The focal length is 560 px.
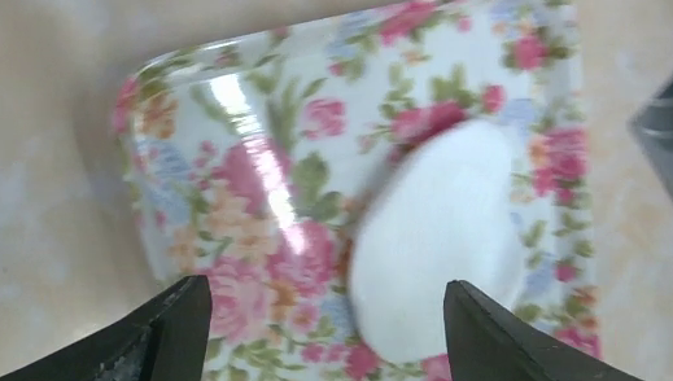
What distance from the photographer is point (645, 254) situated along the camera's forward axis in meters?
0.353

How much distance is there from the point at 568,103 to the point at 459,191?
0.080 metres

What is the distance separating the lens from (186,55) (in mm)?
189

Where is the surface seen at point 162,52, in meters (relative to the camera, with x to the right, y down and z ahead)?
(-0.057, -0.045, 0.186)

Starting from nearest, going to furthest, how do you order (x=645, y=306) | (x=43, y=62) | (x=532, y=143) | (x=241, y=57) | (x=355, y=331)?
1. (x=43, y=62)
2. (x=241, y=57)
3. (x=355, y=331)
4. (x=532, y=143)
5. (x=645, y=306)

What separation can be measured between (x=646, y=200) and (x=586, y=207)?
0.281 feet

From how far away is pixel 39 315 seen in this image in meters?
0.173

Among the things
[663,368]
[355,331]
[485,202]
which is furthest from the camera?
[663,368]

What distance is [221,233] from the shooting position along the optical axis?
20.1 cm

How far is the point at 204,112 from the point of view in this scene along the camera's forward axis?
195mm

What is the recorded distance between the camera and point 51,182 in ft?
0.563

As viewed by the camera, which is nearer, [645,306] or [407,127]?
[407,127]

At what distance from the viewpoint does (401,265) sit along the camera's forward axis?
23.2cm

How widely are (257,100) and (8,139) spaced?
81 mm

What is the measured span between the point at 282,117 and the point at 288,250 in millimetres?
51

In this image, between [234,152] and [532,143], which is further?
[532,143]

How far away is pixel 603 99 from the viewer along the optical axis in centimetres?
31.2

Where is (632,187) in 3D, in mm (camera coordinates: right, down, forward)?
(176, -2, 338)

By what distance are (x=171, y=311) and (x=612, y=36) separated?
29.1 centimetres

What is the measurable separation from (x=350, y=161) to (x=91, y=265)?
0.104 m

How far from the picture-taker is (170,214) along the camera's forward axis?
191 millimetres

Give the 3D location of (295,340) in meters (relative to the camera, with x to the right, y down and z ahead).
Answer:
(-0.017, 0.060, 0.221)
